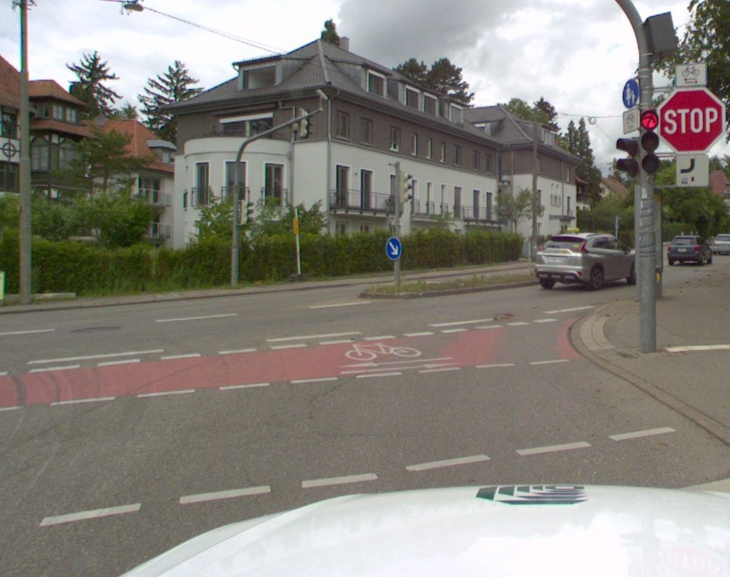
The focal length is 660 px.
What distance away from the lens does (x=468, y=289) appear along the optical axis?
18296mm

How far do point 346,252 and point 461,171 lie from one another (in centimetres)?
2047

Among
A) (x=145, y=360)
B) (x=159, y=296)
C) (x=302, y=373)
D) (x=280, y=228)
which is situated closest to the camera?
(x=302, y=373)

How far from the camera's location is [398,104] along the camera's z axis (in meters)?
41.7

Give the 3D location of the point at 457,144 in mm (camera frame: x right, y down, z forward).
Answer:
(6845, -10429, 47578)

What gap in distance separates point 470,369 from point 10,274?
21.2 m

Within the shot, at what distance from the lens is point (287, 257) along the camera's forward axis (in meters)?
29.1

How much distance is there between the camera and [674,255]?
97.2 ft

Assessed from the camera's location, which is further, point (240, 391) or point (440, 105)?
point (440, 105)

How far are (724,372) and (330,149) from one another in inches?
1252

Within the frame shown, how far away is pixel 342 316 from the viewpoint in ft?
44.8

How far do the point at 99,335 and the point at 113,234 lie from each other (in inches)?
1147

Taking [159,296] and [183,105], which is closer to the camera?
[159,296]

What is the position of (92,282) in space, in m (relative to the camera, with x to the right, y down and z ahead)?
(-9.01, -0.33, 25.82)

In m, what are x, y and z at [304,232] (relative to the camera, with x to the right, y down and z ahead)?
(-2.70, -2.77, 34.25)

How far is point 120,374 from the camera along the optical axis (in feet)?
28.6

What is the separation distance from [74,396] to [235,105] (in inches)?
1381

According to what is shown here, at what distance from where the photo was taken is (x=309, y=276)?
2877 cm

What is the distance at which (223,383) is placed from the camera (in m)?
7.78

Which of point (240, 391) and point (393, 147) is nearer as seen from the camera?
point (240, 391)

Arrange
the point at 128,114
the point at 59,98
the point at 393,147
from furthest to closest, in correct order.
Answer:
1. the point at 128,114
2. the point at 59,98
3. the point at 393,147

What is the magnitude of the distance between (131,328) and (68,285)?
42.5 ft

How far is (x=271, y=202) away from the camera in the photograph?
3555cm
